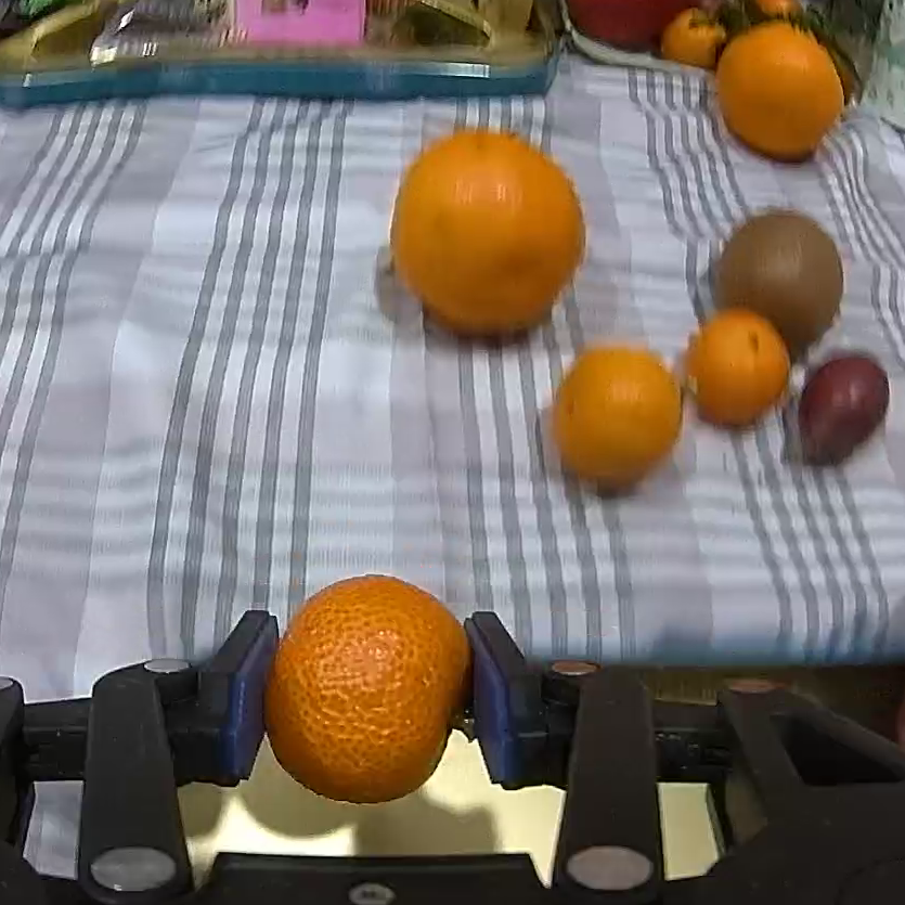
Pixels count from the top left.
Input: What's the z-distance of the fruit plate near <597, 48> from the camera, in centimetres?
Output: 40.2
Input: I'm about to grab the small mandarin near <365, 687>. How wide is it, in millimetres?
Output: 31
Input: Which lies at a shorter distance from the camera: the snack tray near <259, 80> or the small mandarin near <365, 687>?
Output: small mandarin
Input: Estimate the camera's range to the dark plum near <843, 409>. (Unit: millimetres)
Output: 249
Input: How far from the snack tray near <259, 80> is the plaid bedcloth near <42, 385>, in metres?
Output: 0.188
